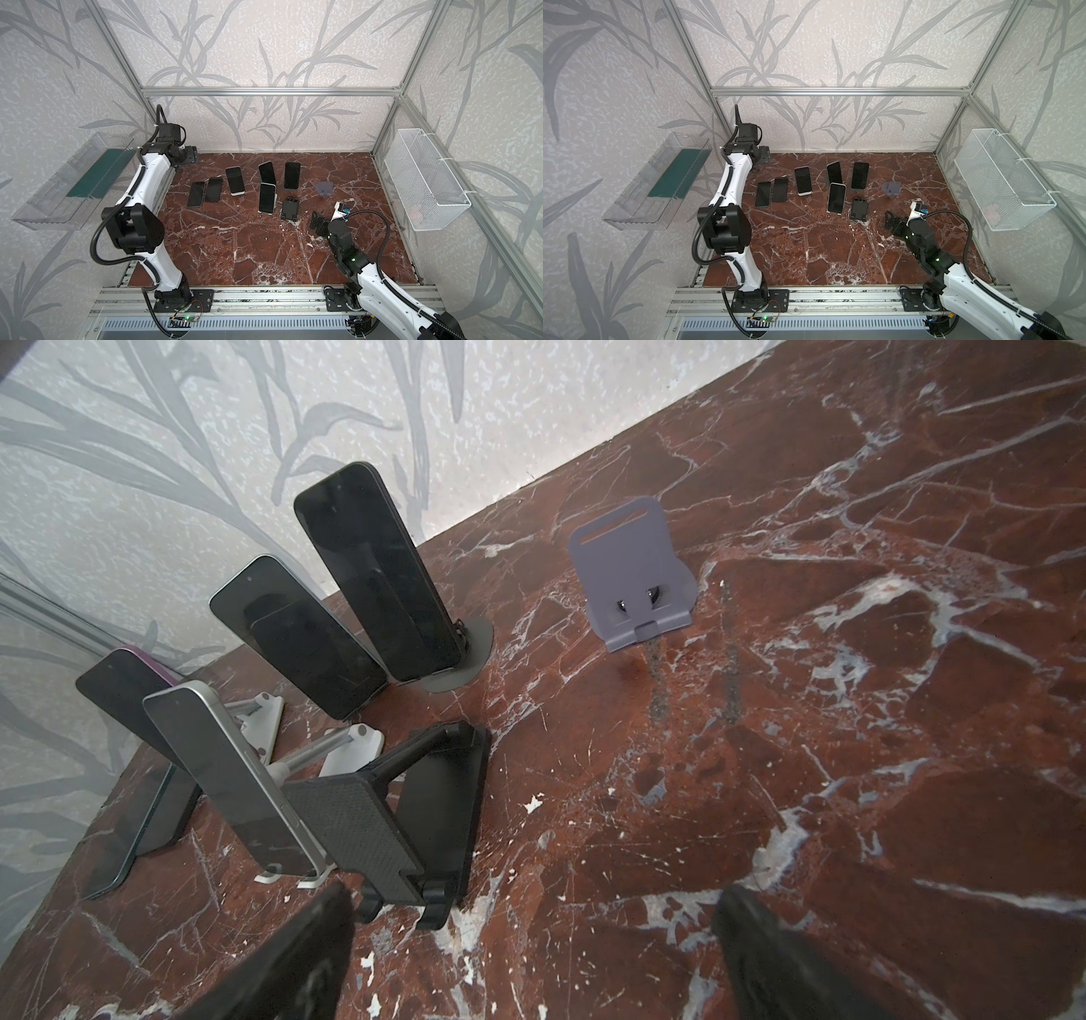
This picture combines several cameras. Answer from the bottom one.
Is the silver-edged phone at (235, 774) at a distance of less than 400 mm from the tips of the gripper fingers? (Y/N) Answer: Y
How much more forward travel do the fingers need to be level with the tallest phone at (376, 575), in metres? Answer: Around 0.224 m
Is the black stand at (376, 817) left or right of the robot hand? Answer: Left
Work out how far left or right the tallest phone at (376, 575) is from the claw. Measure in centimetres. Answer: Left: 10.9 cm
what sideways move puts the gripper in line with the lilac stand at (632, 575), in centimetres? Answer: Right: 6.8 cm
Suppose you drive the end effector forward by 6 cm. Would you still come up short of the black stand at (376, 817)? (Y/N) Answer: Y
